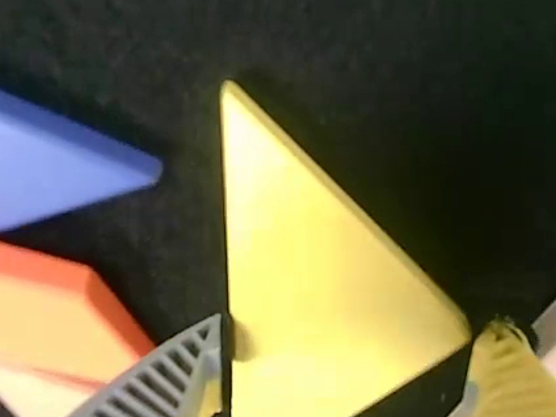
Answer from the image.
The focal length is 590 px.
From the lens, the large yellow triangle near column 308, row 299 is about 11.5 centimeters away.
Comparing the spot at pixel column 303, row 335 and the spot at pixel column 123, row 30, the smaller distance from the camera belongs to the spot at pixel column 123, row 30.
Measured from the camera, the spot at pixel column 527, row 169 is 10.8 centimeters away.
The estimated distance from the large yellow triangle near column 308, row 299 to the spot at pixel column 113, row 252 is 4.0 centimeters.
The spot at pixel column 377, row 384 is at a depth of 12.5 centimeters.
